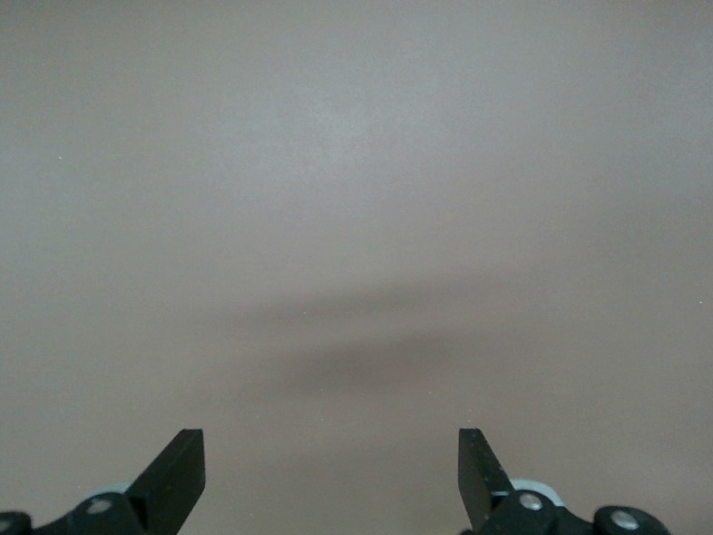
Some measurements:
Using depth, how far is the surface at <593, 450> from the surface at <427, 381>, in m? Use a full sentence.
The 3D distance between the surface at <593, 450> and the surface at <427, 381> comes to 0.261 meters.
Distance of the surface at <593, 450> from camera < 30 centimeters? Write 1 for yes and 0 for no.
0
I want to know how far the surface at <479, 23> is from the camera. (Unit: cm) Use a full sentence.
Along the camera's viewing axis, the surface at <479, 23> is 50.7 centimeters out.
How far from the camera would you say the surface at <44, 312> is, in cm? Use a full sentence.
In this image, the depth of the surface at <44, 312> is roughly 55.6 centimeters.
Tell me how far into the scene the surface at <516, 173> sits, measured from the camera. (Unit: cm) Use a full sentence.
From where the picture was taken, the surface at <516, 173> is about 53.8 centimeters away.
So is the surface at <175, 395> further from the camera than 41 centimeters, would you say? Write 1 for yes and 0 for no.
1
